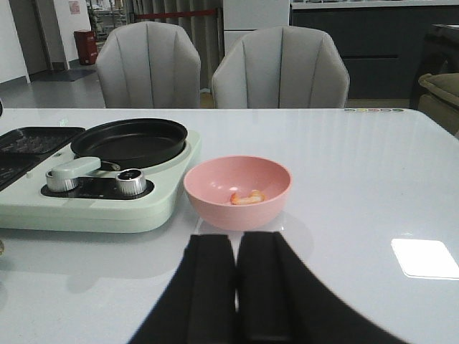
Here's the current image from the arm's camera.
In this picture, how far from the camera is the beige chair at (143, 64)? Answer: 1.742 metres
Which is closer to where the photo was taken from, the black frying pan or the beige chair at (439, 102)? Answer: the black frying pan
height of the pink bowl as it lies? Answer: 0.060 metres
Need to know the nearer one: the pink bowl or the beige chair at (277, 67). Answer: the pink bowl
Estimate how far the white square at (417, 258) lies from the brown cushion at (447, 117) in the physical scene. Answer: 1.205 metres
